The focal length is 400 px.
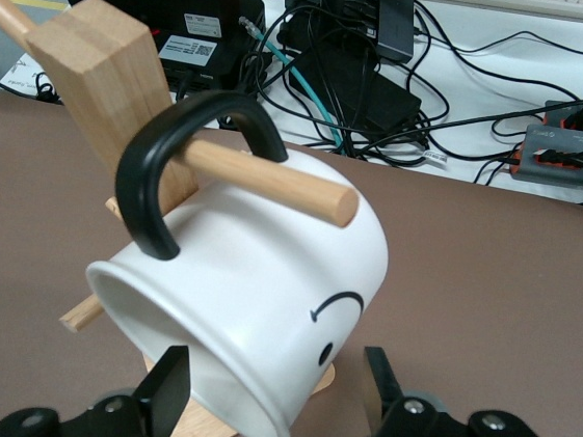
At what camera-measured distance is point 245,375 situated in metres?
0.117

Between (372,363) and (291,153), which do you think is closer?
(372,363)

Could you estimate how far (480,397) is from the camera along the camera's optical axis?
1.247 feet

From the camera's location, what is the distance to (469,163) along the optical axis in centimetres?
53.9

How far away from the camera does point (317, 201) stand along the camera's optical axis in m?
0.095

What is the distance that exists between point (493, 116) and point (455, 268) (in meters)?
0.256

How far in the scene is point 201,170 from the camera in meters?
0.121

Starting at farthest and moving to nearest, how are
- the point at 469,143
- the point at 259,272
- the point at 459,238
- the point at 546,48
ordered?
the point at 546,48
the point at 469,143
the point at 459,238
the point at 259,272

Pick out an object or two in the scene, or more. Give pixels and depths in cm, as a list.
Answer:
- cup [261, 326]: 12.4 cm

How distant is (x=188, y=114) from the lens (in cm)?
12.3

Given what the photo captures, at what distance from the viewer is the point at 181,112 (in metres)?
0.122

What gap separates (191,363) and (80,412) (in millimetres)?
257

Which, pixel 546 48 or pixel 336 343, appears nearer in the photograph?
pixel 336 343

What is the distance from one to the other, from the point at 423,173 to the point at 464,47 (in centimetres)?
29.3

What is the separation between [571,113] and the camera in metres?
0.533

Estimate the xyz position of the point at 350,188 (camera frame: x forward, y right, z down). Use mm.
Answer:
(95, 14, -7)

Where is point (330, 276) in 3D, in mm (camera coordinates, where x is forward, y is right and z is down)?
(143, 14, 21)

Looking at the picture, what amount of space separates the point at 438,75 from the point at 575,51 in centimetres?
25.0
